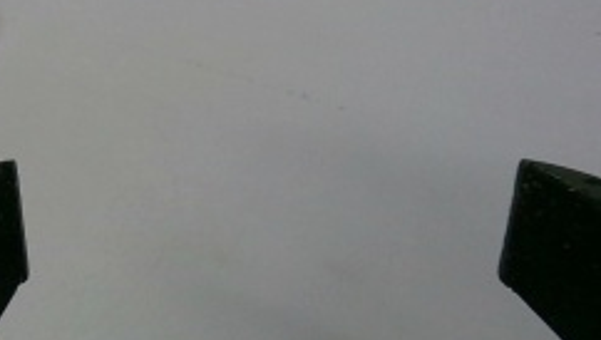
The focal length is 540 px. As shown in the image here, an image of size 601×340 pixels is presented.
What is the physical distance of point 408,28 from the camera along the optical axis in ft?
0.751

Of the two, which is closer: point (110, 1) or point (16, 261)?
point (16, 261)

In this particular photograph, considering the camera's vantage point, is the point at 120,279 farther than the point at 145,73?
No

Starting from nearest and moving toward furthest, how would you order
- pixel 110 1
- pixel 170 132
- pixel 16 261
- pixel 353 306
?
pixel 16 261
pixel 353 306
pixel 170 132
pixel 110 1

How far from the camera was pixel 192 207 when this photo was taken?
6.63 inches

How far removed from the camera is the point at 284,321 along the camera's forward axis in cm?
14.5

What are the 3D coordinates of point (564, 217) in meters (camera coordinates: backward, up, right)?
(-0.090, -0.007, 0.040)

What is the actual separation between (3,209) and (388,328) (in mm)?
100

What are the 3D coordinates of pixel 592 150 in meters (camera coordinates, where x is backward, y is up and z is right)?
(-0.185, 0.007, 0.090)

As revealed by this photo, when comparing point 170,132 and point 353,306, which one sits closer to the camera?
point 353,306

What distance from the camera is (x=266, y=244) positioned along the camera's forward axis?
160mm

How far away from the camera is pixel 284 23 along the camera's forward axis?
23.2cm

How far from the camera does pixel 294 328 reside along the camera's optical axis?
144mm

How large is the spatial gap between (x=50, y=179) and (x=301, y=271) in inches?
3.60

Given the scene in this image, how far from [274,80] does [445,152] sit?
0.068 meters

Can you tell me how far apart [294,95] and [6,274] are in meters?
0.136

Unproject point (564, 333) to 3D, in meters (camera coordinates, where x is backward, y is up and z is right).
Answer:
(-0.091, -0.025, 0.040)

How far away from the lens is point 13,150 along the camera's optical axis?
18.4cm

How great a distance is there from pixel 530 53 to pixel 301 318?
139 millimetres

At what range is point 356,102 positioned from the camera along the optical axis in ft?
0.655

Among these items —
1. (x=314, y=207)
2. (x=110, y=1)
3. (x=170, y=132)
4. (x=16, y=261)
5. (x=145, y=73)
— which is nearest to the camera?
(x=16, y=261)

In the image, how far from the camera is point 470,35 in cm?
22.5

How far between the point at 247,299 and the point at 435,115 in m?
0.094
